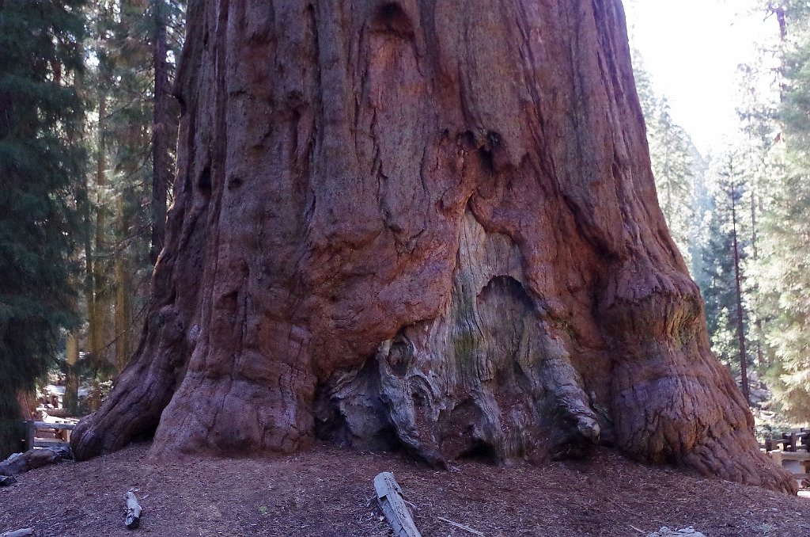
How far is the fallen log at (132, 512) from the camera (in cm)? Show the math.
Edges: (132, 490), (131, 529)
Physical size ~ 25.5 cm
Size in pixels = sqrt((132 - 131)**2 + (529 - 490)**2) = 39 px
Focal length ~ 770 px
Distance from the camera = focal length * physical size / size in pixels = 770 * 25.5 / 39 = 503.5 cm
